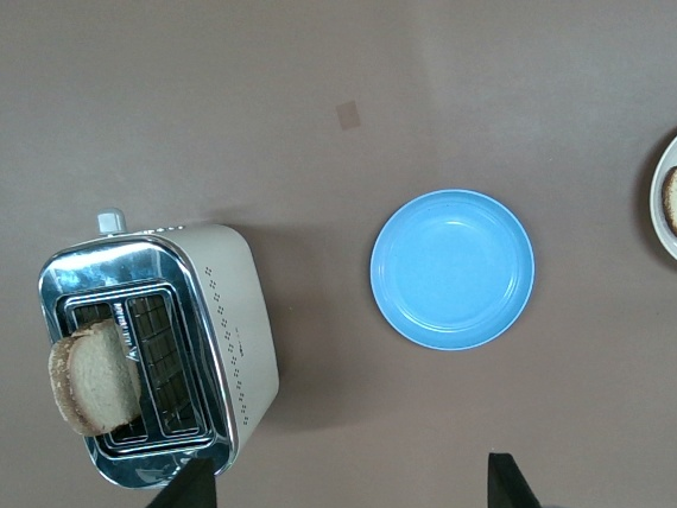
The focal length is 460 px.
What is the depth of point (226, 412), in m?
0.439
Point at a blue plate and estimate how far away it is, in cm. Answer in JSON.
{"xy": [453, 270], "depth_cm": 57.7}
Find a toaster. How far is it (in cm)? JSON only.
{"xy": [178, 287], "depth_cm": 41.1}
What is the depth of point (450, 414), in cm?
62.4
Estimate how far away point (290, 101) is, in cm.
55.0
